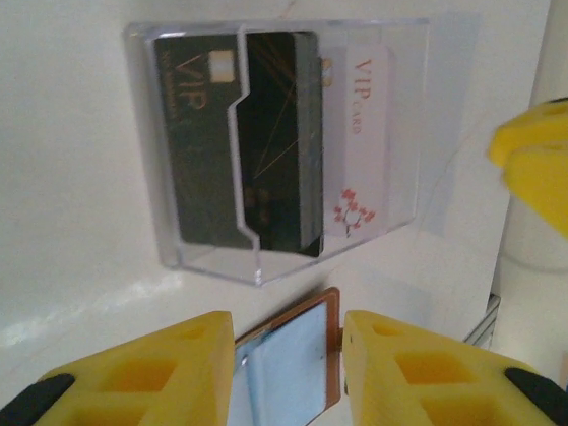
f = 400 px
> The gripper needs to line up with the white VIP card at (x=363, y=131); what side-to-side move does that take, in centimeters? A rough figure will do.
Around 3 centimeters right.
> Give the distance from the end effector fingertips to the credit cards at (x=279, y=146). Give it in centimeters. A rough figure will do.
Close to 7 centimeters.
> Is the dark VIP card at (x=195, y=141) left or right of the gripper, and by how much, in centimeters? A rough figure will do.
Best guess: 4 centimeters left.
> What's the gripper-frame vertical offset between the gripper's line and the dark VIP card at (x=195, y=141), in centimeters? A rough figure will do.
Estimate: 2 centimeters up.
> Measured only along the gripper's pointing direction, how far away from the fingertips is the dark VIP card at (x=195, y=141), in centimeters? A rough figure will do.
I'd say 8 centimeters.
